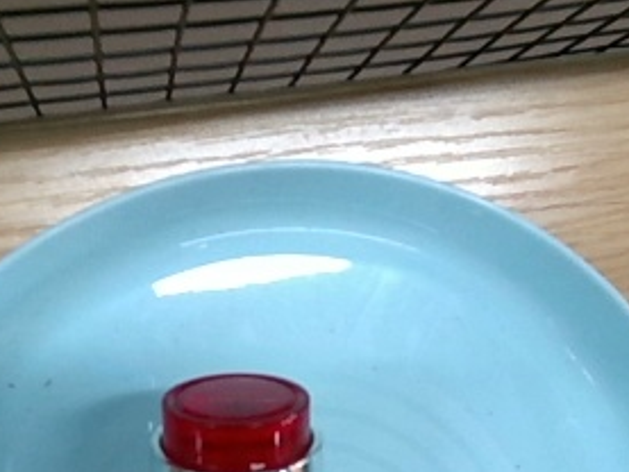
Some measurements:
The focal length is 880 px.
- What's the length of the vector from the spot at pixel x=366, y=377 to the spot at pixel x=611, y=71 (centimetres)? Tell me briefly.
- 9.1 cm
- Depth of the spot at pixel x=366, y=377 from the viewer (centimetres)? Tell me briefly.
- Somewhere near 18.7 cm.
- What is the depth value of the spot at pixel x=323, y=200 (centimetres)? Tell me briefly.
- The camera is 17.8 cm from the spot at pixel x=323, y=200.
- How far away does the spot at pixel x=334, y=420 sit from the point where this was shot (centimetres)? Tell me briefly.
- Somewhere near 18.5 cm.
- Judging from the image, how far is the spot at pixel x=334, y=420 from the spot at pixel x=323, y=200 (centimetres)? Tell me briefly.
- Roughly 4.7 cm in a straight line.
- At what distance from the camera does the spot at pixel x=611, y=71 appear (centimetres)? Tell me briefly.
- Roughly 20.9 cm from the viewpoint.
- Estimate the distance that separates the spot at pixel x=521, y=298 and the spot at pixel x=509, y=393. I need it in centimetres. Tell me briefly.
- Around 2.2 cm, point to point.
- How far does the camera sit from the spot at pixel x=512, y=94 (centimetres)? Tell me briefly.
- 20.2 cm from the camera.
